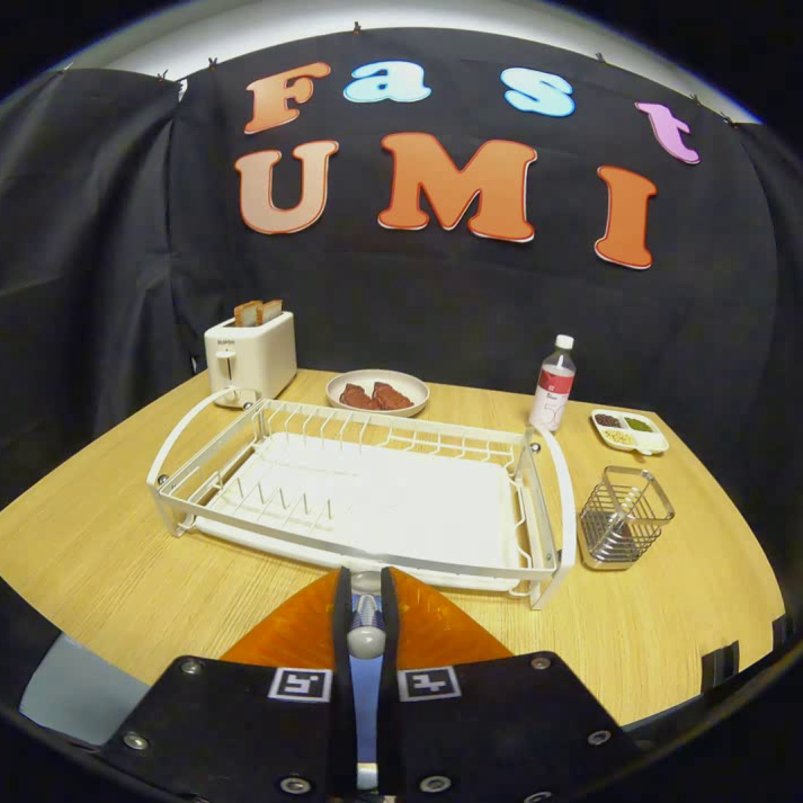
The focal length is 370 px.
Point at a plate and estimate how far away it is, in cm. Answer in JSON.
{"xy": [410, 386], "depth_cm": 71.5}
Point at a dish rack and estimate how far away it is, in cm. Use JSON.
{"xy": [359, 491], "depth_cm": 42.4}
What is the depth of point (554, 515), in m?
0.386
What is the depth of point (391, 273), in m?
0.763
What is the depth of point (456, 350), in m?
0.810
